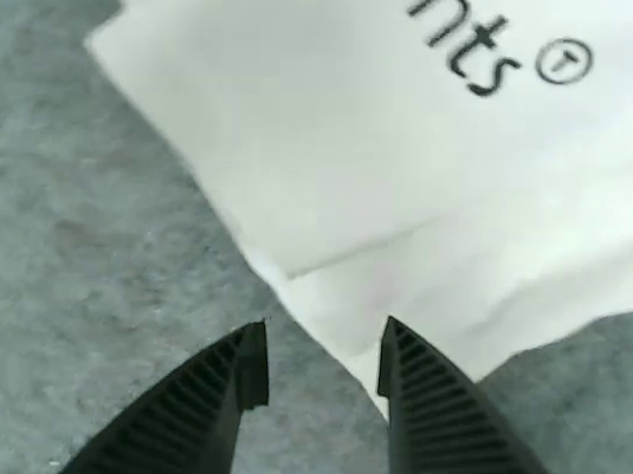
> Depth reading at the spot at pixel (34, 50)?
I'd estimate 15.2 centimeters.
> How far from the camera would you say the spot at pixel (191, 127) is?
The spot at pixel (191, 127) sits about 14.6 centimeters away.
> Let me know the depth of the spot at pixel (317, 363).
Roughly 17.9 centimeters.
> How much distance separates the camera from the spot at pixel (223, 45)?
I'd estimate 14.2 centimeters.
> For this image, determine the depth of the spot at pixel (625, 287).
It's roughly 16.1 centimeters from the lens.
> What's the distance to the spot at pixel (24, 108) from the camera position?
Somewhere near 15.7 centimeters.
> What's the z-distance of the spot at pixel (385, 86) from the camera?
Close to 14.3 centimeters.
